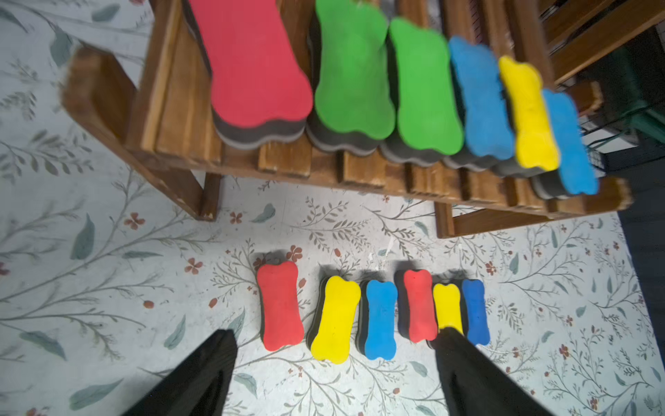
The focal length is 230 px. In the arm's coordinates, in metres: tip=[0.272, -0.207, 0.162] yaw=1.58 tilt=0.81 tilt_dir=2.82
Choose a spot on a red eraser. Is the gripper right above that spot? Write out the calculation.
Red eraser: at (281, 306)
Where the gripper would land: (286, 306)
Gap right in the image ≈ -0.005 m
Gap up in the image ≈ 0.001 m
Image right, in the arm's axes = (cos(yaw), sin(yaw)) = (cos(1.58), sin(1.58)) = (-0.009, 1.000)
Image up, in the arm's axes = (-sin(yaw), cos(yaw)) = (-1.000, -0.009)
Move = gap right × image right + gap up × image up = -0.005 × (-0.009, 1.000) + 0.001 × (-1.000, -0.009) = (-0.001, -0.005) m
New position = tip + move = (0.272, -0.207) + (-0.001, -0.005) = (0.271, -0.212) m
Distance to move = √((-0.001)² + (-0.005)²) = 0.005 m
Lined up (within 0.02 m)? 0.005 < 0.02, so yes
